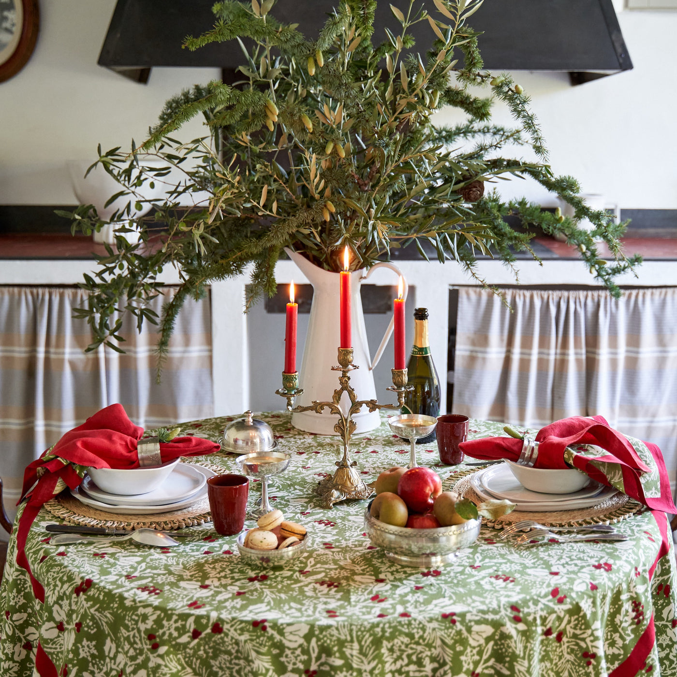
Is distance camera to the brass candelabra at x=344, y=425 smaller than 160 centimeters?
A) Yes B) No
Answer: B
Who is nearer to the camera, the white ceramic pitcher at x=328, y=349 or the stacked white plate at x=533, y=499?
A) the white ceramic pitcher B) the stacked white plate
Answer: B
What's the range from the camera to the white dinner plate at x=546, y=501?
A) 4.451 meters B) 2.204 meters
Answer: B
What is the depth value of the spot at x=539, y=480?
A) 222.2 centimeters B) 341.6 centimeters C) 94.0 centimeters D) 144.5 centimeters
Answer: A
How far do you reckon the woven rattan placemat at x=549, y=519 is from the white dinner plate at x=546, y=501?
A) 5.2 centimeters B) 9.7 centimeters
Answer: A
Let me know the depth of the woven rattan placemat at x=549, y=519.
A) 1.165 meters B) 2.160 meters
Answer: B
